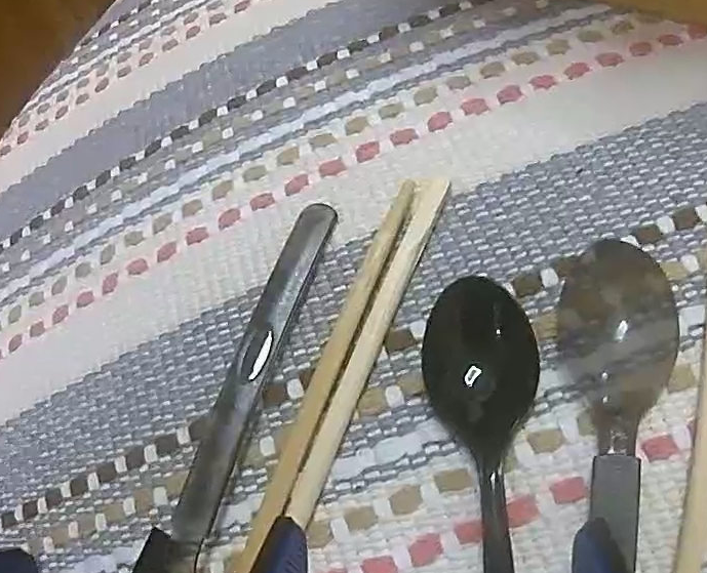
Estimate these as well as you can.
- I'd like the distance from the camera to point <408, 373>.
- 17.2 cm.
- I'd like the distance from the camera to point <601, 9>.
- 21.6 cm.
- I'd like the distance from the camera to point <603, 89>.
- 19.7 cm.
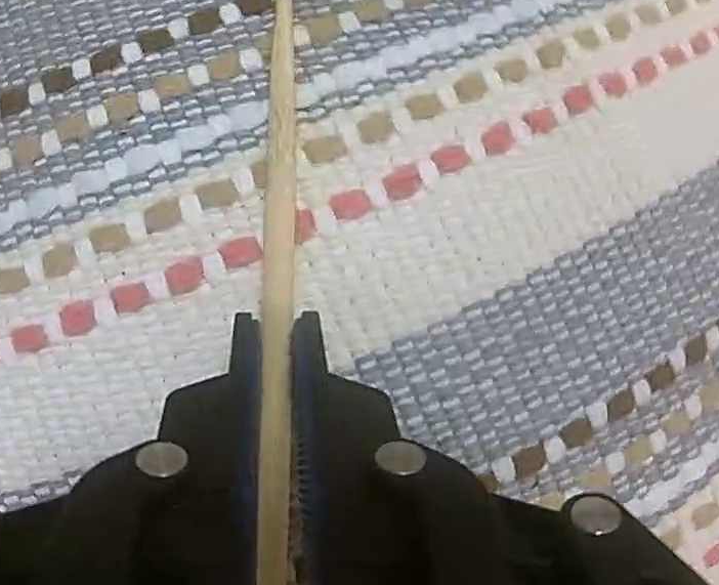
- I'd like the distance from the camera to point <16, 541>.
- 6.2 cm.
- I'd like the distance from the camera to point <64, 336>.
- 12.9 cm.
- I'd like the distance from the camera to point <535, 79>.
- 14.9 cm.
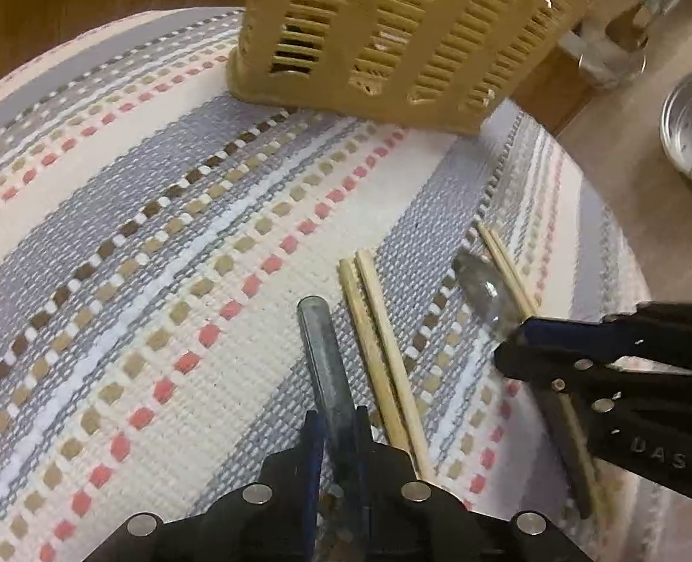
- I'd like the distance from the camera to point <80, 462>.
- 9.0 cm.
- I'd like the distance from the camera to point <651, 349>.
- 13.0 cm.
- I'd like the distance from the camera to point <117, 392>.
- 10.6 cm.
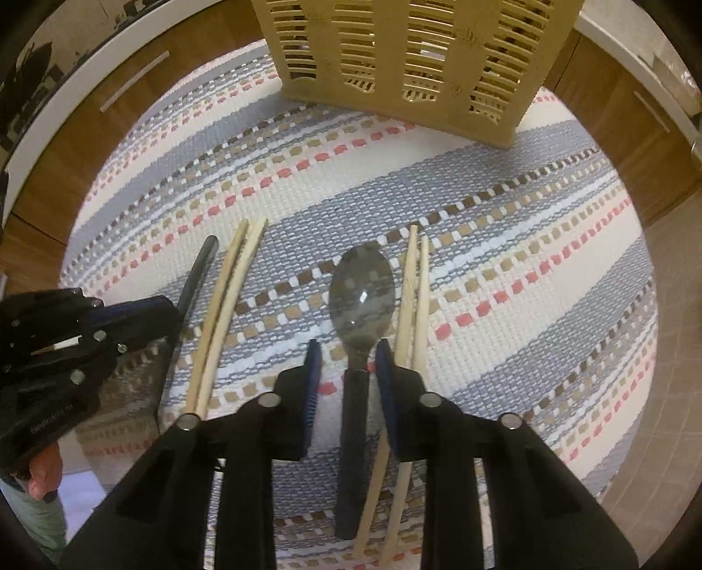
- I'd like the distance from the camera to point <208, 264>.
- 14.8 cm.
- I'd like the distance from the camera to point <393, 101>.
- 14.9 cm.
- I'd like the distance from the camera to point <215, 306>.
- 13.8 cm.
